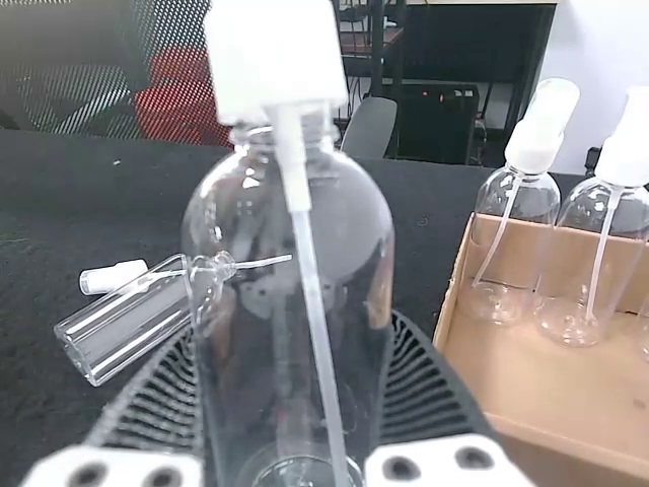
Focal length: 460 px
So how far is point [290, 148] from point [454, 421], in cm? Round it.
8
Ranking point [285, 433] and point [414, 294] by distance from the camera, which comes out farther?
point [414, 294]
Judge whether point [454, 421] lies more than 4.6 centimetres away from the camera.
Yes
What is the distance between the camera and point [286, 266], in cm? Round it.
12
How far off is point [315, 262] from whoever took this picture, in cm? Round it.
12
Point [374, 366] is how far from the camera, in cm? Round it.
13
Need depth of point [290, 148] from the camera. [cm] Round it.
11
